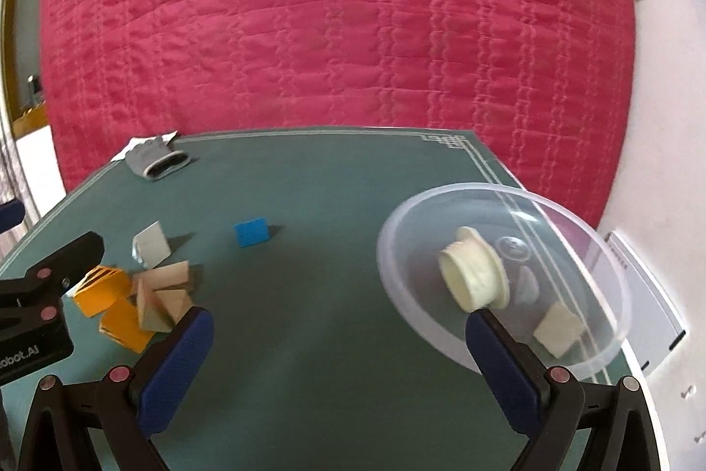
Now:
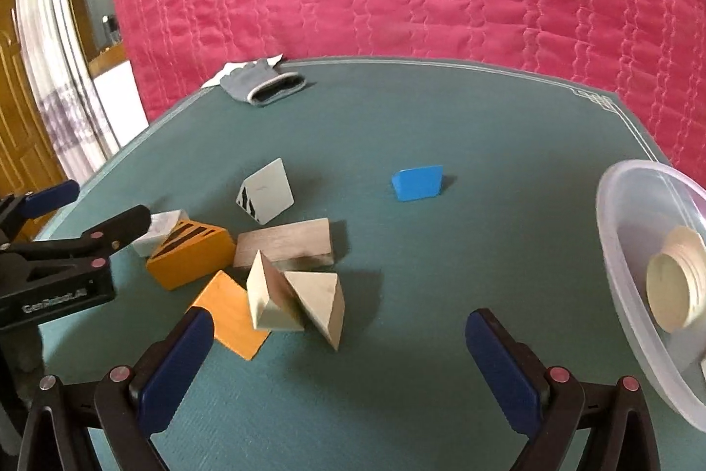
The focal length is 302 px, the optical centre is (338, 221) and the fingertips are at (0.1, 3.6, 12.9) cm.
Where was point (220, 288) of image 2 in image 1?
[118, 308]
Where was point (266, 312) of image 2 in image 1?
[147, 319]
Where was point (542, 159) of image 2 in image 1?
[365, 203]
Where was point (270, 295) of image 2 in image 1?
[150, 308]
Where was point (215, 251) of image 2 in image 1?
[118, 286]
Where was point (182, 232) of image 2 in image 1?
[96, 273]
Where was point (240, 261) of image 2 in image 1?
[133, 291]
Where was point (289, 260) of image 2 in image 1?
[162, 288]
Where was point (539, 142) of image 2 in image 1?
[368, 189]
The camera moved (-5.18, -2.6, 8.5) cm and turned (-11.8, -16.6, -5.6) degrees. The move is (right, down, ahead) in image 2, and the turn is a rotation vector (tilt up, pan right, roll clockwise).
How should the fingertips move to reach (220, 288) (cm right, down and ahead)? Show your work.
Match in image 1: (118, 308)
Lens distortion: too large to triangulate
Estimated depth ≈ 14.2 cm
Right of the camera ≈ -6.0 cm
Down from the camera ≈ 3.4 cm
From the fingertips = (right, down, depth) - fingertips = (-6.0, 3.4, 14.2) - (0.1, 3.6, 12.9) = (-6.1, -0.2, 1.3) cm
Would the fingertips close on that exact spot? no
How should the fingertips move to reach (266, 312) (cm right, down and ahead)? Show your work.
Match in image 1: (147, 319)
Lens distortion: too large to triangulate
Estimated depth ≈ 12.6 cm
Right of the camera ≈ -3.2 cm
Down from the camera ≈ 4.0 cm
From the fingertips = (right, down, depth) - fingertips = (-3.2, 4.0, 12.6) - (0.1, 3.6, 12.9) = (-3.3, 0.4, -0.3) cm
Would the fingertips close on that exact spot? maybe
